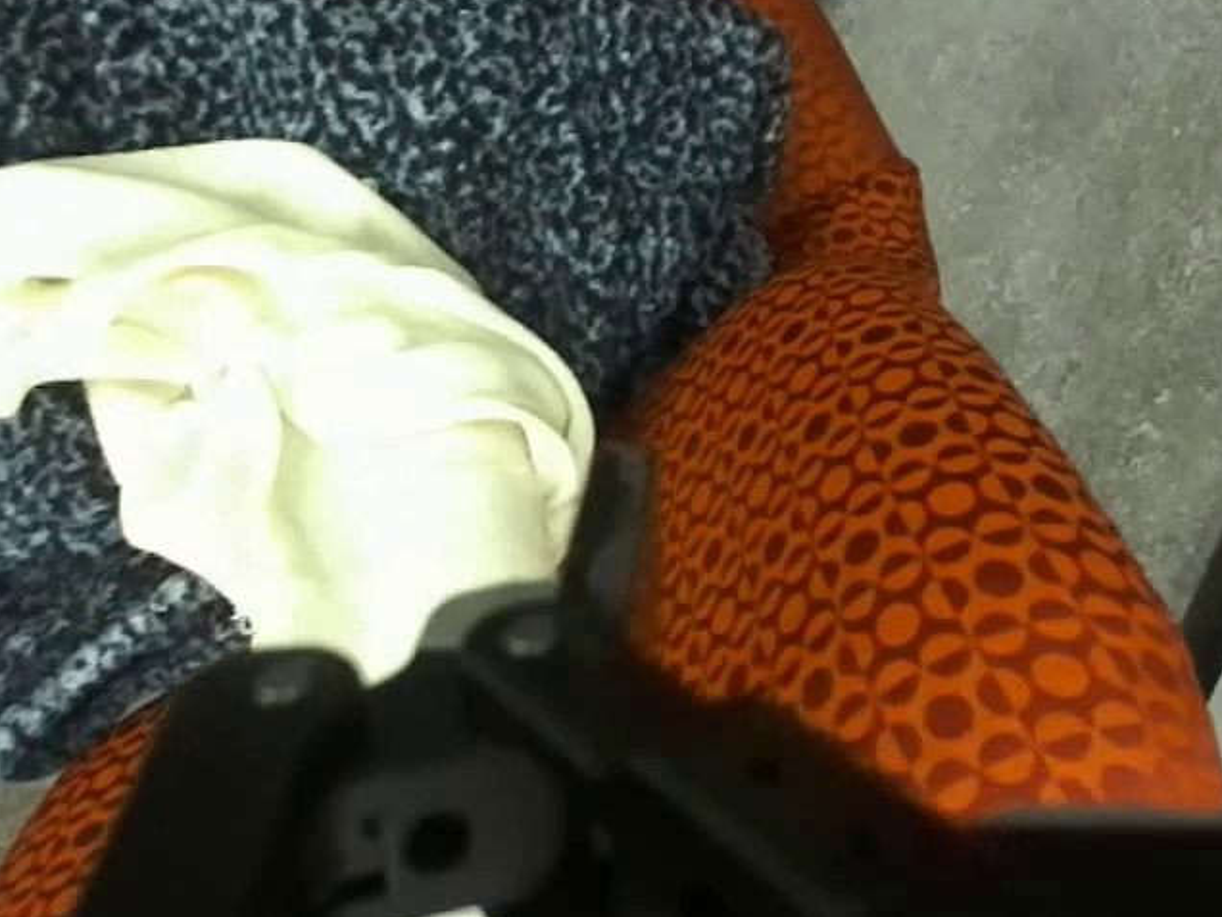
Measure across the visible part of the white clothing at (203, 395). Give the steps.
Real size ≈ 17.3 cm
Endpoints: (124, 538), (334, 161)
Size in pixels = sqrt((334 - 124)^2 + (538 - 161)^2) = 432 px
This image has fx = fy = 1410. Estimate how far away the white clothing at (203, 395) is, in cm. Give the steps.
Depth = focal length * real size / size in pixels = 1410 * 17.3 / 432 = 56.5 cm
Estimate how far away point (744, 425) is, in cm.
49.3
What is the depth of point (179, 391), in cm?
58.0
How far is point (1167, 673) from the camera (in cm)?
35.8
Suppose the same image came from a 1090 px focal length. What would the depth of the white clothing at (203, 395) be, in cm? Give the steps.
Depth = focal length * real size / size in pixels = 1090 * 17.3 / 432 = 43.7 cm
